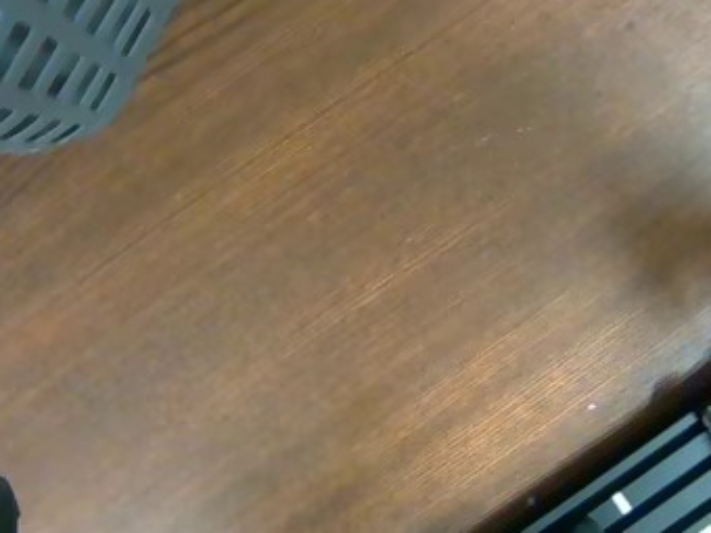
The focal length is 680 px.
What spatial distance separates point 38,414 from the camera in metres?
0.412

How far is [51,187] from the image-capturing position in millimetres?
407

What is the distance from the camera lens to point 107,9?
0.298 metres

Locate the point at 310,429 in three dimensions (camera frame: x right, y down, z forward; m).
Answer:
(-0.025, 0.095, 0.398)

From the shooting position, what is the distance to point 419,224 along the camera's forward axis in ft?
1.274

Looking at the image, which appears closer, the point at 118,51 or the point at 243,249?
the point at 118,51

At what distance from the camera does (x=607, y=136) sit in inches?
14.83

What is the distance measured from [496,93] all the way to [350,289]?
0.459 feet

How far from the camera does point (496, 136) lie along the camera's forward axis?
38.3 cm

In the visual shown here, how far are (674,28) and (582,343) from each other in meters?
0.188

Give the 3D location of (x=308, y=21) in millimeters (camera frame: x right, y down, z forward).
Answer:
(-26, -139, 390)

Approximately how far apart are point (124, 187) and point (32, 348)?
0.356 feet

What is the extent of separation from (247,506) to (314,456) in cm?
5.0

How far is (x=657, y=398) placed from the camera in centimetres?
37.9

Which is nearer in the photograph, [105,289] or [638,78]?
[638,78]

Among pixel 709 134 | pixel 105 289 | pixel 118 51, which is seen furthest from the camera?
pixel 105 289

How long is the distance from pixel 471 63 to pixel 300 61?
9.8 cm

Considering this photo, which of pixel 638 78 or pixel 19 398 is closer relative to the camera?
pixel 638 78

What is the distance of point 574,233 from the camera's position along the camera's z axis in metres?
0.380

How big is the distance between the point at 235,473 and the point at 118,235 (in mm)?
154

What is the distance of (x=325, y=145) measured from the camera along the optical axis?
0.392 metres

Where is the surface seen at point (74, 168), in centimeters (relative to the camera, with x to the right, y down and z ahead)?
(-16.0, -5.7, 40.5)

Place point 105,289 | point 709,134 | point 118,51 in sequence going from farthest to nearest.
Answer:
point 105,289 > point 709,134 > point 118,51
